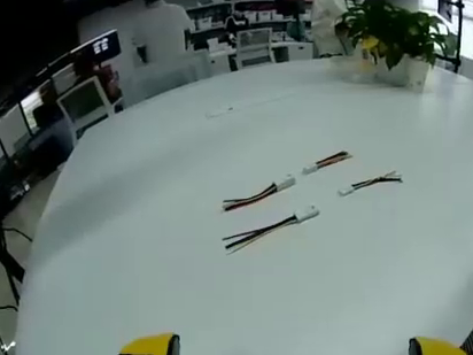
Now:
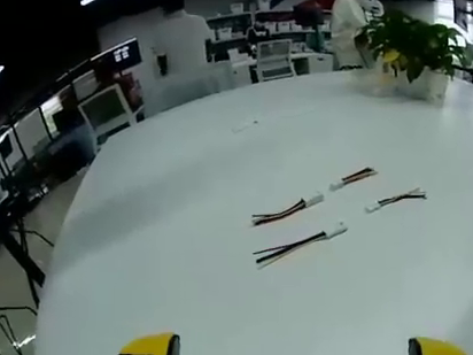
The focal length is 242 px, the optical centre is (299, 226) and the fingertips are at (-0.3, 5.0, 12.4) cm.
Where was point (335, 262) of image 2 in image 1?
[308, 247]
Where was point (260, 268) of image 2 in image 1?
[229, 253]
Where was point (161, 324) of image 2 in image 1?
[141, 317]
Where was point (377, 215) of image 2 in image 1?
[350, 198]
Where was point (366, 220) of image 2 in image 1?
[339, 203]
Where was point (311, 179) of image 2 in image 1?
[285, 164]
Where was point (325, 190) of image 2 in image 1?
[297, 174]
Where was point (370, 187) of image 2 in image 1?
[343, 170]
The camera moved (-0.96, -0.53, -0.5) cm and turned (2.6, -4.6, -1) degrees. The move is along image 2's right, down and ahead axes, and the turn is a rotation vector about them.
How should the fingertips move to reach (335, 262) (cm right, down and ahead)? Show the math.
Same point in image 1: (308, 247)
Lens distortion: small
Corrected for the turn = (308, 247) rotated by (-2.6, 4.6, 1) degrees = (327, 259)
Parallax in x = 327 − 335 = -8 px, too small to triangulate
Depth by eye ≈ 23.1 cm
Right of the camera = (x − centre x) × depth / focal length = (335 − 299) × 23.1 / 242 = 3.4 cm
Down from the camera = (y − centre y) × depth / focal length = (262 − 226) × 23.1 / 242 = 3.4 cm
Offset = (right, down, depth) − fingertips = (3.4, 3.4, 23.1) − (-0.3, 5.0, 12.4) = (3.7, -1.6, 10.7) cm
Is that point where the fingertips would close? no
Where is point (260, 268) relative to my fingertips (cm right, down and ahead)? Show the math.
Same point in image 1: (229, 253)
Lens distortion: too large to triangulate
Depth by eye ≈ 23.3 cm
Right of the camera ≈ -3.9 cm
Down from the camera ≈ 4.1 cm
Offset = (right, down, depth) − fingertips = (-3.9, 4.1, 23.3) − (-0.3, 5.0, 12.4) = (-3.6, -0.9, 10.9) cm
Is that point where the fingertips would close? no
